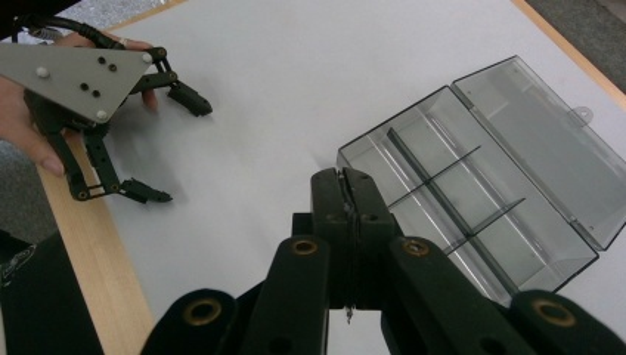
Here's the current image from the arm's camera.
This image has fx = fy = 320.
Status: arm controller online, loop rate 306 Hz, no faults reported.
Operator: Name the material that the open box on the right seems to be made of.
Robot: Clear plastic
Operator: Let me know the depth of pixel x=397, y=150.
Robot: Looking through the camera, pixel x=397, y=150 is about 31.7 cm away.
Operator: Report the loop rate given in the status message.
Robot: 306 Hz
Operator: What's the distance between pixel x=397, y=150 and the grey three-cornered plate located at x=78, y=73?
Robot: Pixel x=397, y=150 and the grey three-cornered plate located at x=78, y=73 sit about 26.3 cm from each other.
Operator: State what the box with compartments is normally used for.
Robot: It is used for storing and sorting small items.
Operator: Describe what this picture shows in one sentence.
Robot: A black gripper points toward a white work surface with an open, clear divided box on the right, while a person's hand holds another black gripper with a grey plate at the upper left.
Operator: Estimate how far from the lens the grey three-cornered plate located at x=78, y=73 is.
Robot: The range from the camera to the grey three-cornered plate located at x=78, y=73 is 20.3 cm.
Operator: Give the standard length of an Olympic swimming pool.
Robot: 50 metres
